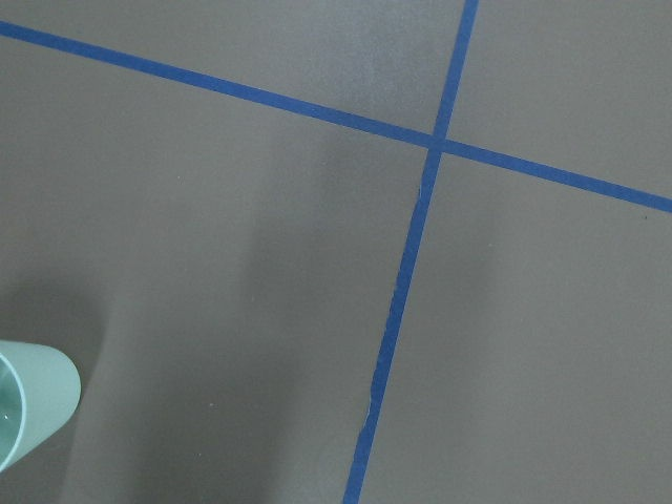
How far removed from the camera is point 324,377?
12.92 inches

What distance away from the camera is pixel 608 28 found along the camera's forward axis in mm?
373

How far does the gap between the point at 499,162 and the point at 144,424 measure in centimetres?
30.6

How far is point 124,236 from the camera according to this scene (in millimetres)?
332

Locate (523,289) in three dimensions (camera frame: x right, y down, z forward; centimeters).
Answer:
(13.3, 2.8, 34.4)

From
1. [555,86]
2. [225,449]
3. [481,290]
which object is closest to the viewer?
[225,449]

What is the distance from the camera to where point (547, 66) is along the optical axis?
1.201ft

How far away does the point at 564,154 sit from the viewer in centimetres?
35.8

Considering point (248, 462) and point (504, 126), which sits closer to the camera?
point (248, 462)

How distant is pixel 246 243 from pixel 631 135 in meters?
0.297

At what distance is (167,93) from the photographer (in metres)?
0.346

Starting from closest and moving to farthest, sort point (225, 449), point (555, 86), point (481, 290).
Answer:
point (225, 449) < point (481, 290) < point (555, 86)

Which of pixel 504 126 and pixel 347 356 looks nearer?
pixel 347 356

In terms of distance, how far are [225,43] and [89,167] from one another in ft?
0.430

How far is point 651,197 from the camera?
0.358 metres

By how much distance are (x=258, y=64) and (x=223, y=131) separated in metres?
0.057

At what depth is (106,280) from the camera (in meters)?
0.327

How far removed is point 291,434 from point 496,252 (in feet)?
0.622

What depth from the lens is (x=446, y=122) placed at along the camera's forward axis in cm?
35.6

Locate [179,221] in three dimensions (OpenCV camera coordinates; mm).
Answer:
(-109, -20, 335)

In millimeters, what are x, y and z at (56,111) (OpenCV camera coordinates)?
(-197, -97, 340)
